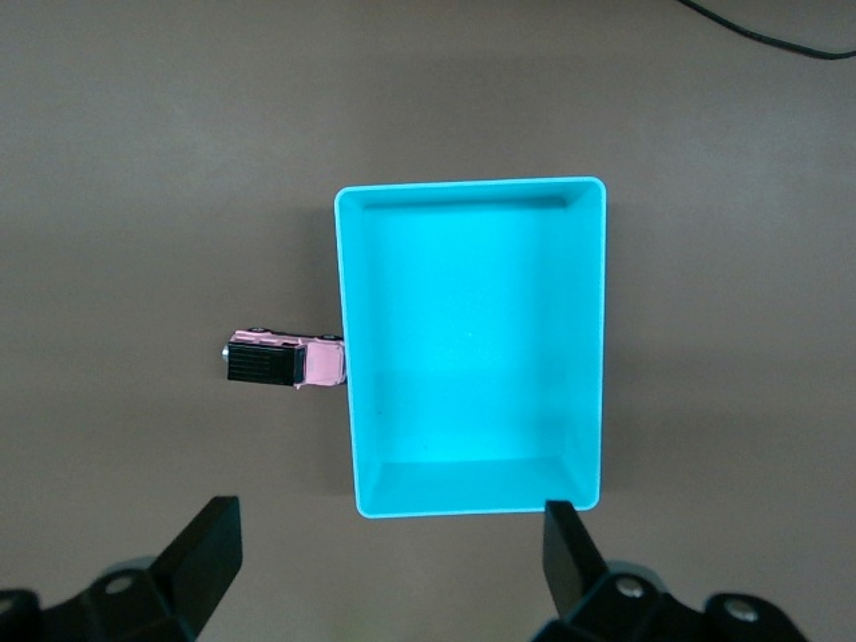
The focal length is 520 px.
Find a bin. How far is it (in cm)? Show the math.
Location: (589, 348)
Endpoints: (345, 353), (603, 343)
Size in pixels = sqrt((603 - 345)**2 + (353 - 343)**2) = 258 px
Real size ~ 24.0 cm
Depth = focal length * real size / size in pixels = 520 * 24.0 / 258 = 48.4 cm
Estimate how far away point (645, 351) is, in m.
0.578
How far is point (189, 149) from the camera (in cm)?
54.6
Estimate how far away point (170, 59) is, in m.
0.531
